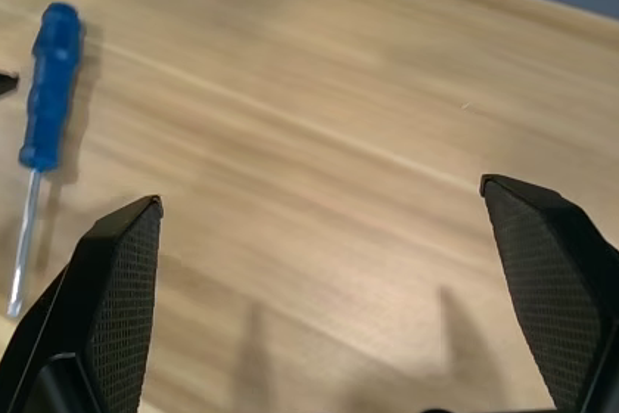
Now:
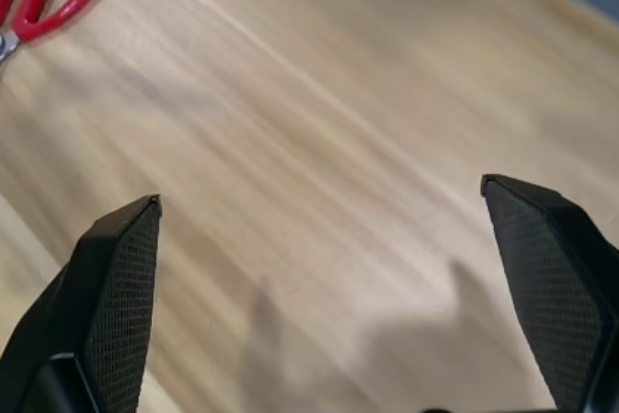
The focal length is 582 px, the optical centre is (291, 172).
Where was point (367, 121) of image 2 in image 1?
[250, 99]
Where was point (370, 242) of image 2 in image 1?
[281, 199]
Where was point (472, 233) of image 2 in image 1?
[364, 165]
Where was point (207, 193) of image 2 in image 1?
hidden
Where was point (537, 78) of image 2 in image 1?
[380, 27]
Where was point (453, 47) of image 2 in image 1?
[305, 20]
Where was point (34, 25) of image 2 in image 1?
out of view
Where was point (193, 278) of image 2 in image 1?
hidden
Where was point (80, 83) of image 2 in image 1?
out of view
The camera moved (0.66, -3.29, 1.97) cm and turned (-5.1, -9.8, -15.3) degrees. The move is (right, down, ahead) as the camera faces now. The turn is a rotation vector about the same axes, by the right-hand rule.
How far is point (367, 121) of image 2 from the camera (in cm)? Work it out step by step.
Same point in image 1: (250, 99)
Lens distortion: small
Without the rotation = (250, 99) rotated by (5.1, 9.8, 15.3) degrees = (377, 51)
Parallax in y = 51 − 121 = -70 px
Pixels from centre = 51 − 172 = -121 px
Depth = (focal length × move down − pixels from centre × move ahead) ÷ parallax = (582 × (-3.29) − (-121) × 1.97) ÷ (-70) = (-1914.78 − (-238.37)) ÷ (-70) = -1676.41 ÷ (-70) = 23.9 cm
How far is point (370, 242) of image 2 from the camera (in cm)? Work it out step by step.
Same point in image 1: (281, 199)
Lens distortion: small
Without the rotation = (281, 199) rotated by (5.1, 9.8, 15.3) degrees = (380, 157)
Parallax in y = 157 − 242 = -85 px
Pixels from centre = 157 − 172 = -15 px
Depth = (focal length × move down − pixels from centre × move ahead) ÷ parallax = (582 × (-3.29) − (-15) × 1.97) ÷ (-85) = (-1914.78 − (-29.55)) ÷ (-85) = -1885.23 ÷ (-85) = 22.2 cm
